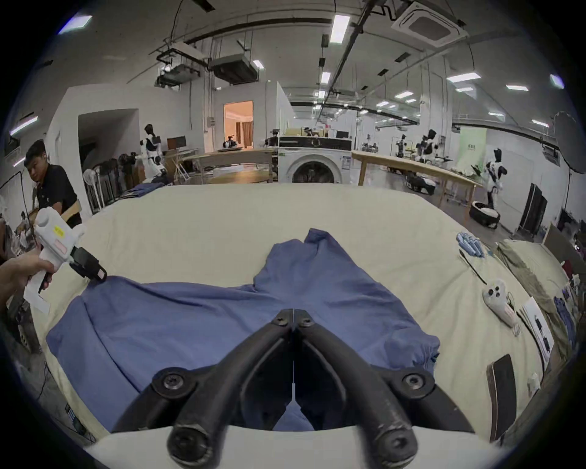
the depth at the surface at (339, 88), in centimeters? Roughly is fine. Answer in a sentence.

The range from the camera to the surface at (339, 88) is 569 centimeters.

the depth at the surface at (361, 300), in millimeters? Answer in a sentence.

The z-distance from the camera to the surface at (361, 300) is 239 millimeters.

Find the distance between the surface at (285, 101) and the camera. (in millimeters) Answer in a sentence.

The surface at (285, 101) appears at a camera distance of 5990 millimeters.

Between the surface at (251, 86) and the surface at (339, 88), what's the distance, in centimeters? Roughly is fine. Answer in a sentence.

The segment joining the surface at (251, 86) and the surface at (339, 88) has a length of 391 centimeters.

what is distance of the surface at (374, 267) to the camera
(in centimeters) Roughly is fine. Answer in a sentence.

The estimated depth of the surface at (374, 267) from the camera is 33 centimeters.

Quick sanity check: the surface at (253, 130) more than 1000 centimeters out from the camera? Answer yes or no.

no

